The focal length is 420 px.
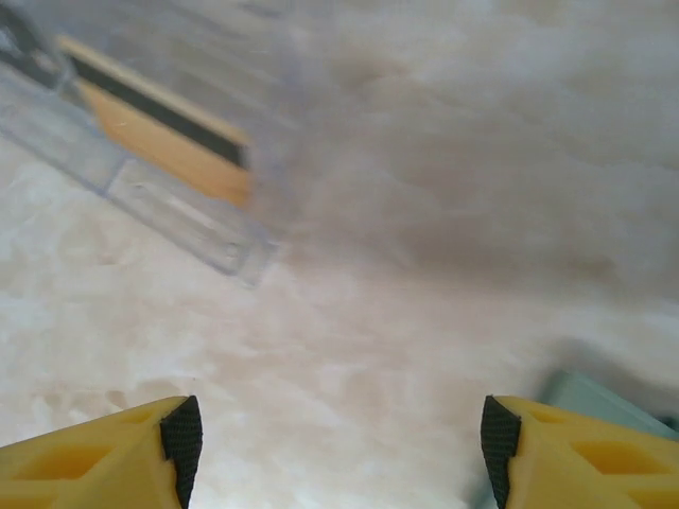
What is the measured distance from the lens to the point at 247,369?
198 millimetres

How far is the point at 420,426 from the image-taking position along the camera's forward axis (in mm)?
183

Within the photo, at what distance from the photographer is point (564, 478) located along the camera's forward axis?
61mm

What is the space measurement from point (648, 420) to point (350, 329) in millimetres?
126

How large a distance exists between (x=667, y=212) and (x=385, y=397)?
14.6 centimetres

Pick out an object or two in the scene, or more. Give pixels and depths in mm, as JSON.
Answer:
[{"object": "holder", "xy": [599, 408], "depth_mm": 169}, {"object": "gold card", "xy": [159, 133], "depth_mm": 160}]

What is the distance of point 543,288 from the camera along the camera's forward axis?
18.1cm

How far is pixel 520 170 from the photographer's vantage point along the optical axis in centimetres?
18.9

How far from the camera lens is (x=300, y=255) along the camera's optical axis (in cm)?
20.0

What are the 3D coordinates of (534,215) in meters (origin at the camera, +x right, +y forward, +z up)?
(0.087, 0.185, 0.019)

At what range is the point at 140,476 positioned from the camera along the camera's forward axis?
2.70 inches

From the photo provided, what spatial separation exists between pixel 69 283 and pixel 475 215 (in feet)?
0.68

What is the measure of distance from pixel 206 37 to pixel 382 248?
0.15 m

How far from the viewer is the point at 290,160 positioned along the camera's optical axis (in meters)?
0.21

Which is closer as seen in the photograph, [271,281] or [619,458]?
[619,458]

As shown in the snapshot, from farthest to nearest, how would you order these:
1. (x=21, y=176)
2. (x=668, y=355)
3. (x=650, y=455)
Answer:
1. (x=21, y=176)
2. (x=668, y=355)
3. (x=650, y=455)

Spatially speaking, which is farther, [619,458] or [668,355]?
[668,355]

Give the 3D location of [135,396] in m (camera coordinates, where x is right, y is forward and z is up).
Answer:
(-0.101, 0.205, -0.068)
